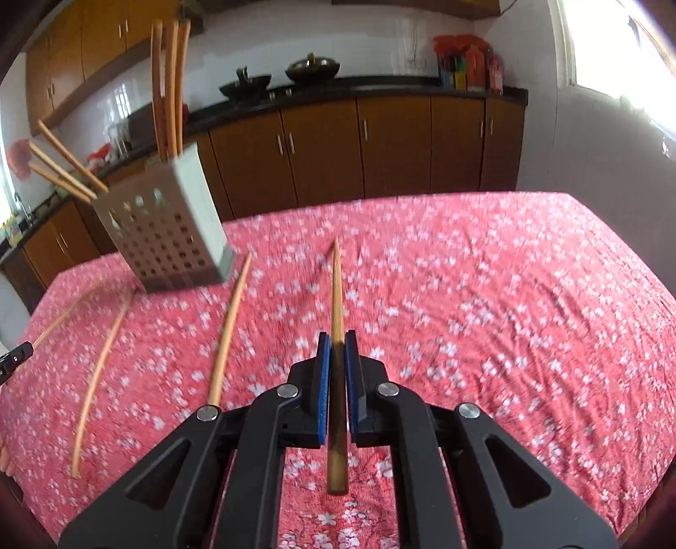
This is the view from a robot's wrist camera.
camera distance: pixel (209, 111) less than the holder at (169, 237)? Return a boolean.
false
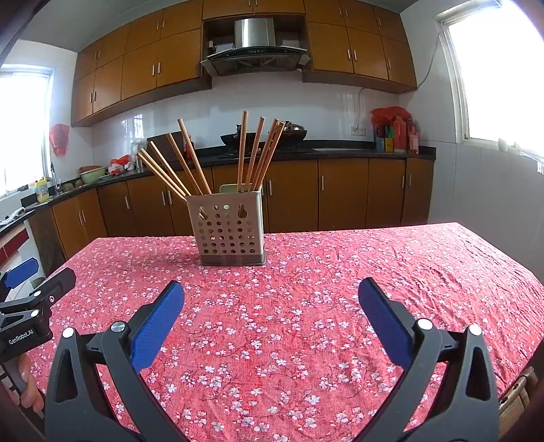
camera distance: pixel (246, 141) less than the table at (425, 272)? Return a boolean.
false
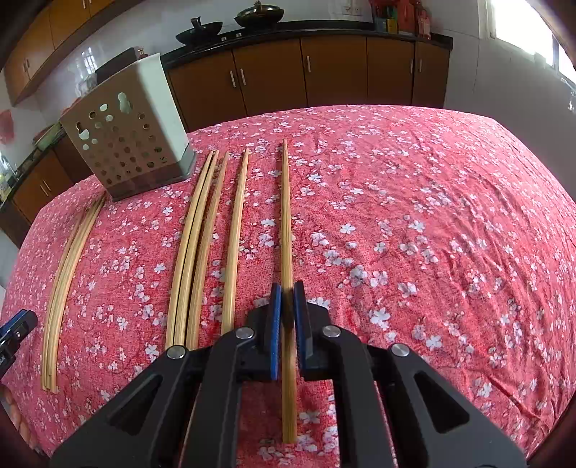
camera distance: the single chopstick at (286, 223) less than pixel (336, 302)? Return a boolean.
false
